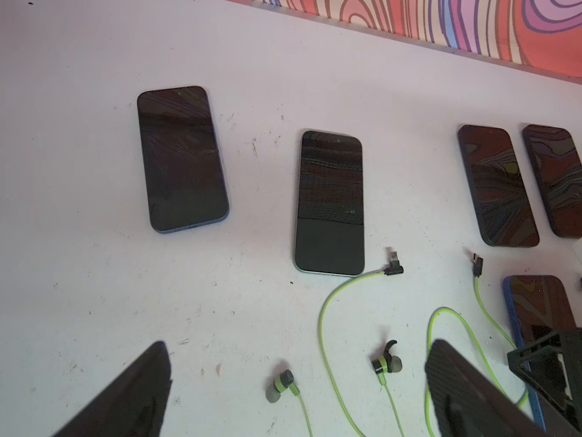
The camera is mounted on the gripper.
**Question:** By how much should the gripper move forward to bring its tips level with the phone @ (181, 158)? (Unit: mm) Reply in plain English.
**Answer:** Something like 212 millimeters.

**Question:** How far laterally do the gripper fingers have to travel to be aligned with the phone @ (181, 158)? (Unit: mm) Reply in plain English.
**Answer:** Approximately 115 millimeters to the left.

